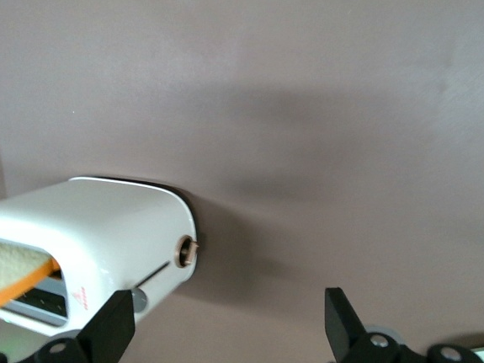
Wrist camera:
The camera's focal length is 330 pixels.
Query: How far does the hand have to reach forward to get level with the toaster button @ 186,251, in cm? Say it as you would aloud.
Result: Twenty-three centimetres
